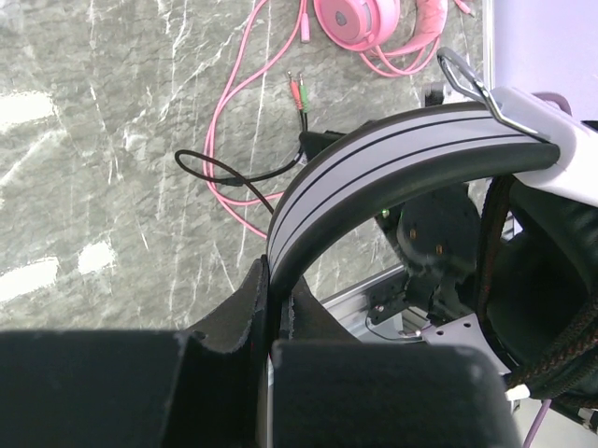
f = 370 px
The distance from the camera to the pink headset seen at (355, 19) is 0.402 meters.
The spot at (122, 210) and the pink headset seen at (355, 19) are 0.333 meters apart.
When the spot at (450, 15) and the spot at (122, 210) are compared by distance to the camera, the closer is the spot at (122, 210).
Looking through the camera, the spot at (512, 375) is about 0.176 meters away.
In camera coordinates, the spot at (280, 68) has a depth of 0.451 meters.
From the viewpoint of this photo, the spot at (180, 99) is 0.404 meters away.
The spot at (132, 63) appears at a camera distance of 0.374 meters.
